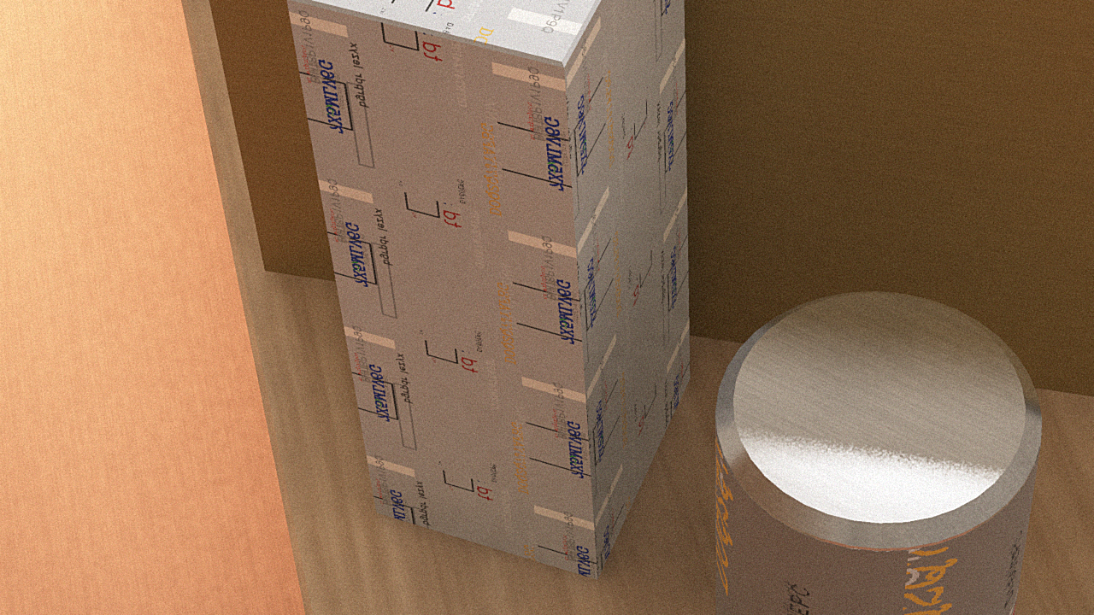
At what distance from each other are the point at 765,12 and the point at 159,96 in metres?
1.075

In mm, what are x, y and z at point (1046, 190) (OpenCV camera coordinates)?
(128, -30, 670)

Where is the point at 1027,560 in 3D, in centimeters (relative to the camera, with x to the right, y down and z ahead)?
(12.8, 6.7, 69.4)

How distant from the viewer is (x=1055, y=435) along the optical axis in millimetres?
721

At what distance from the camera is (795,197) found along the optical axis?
695mm

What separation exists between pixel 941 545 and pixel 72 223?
110.6 centimetres

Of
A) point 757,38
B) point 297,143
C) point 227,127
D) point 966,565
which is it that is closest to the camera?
point 966,565

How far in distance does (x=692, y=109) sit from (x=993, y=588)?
6.04 inches

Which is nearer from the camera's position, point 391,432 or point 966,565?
point 966,565

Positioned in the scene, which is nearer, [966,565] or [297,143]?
[966,565]

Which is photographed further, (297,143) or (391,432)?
(297,143)

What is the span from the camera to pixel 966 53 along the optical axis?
2.101 feet

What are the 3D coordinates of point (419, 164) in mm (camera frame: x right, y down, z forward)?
(-29, -33, 593)

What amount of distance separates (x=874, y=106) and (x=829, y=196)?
38 millimetres

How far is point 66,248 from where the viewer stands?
1.595 m

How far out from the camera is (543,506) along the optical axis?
680mm

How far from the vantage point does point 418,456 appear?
0.685 m

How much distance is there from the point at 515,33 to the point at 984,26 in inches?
5.38

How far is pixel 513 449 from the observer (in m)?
0.665

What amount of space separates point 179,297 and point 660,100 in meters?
0.968

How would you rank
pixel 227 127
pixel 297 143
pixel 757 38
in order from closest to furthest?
pixel 757 38 < pixel 297 143 < pixel 227 127

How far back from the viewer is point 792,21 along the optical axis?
2.119 feet

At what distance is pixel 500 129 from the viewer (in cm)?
57.2
